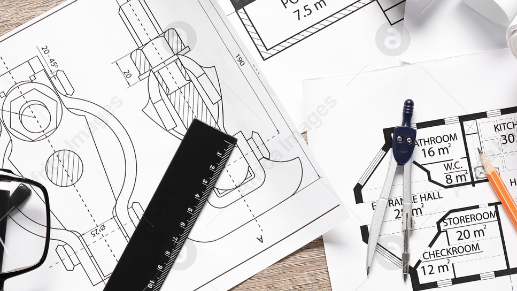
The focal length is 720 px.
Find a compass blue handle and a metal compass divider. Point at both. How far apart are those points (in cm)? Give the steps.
Compass blue handle: pixel (404, 136), depth ≈ 44.4 cm
Metal compass divider: pixel (396, 162), depth ≈ 44.7 cm
Gap in the image plane ≈ 1.7 cm
Depth gap = 44.7 - 44.4 = 0.3 cm
Distance = √(gap in the image plane² + depth gap²) = √(1.7² + 0.3²) = 1.7 cm
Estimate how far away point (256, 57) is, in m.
0.456
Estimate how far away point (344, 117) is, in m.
0.453
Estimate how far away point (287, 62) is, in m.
0.457
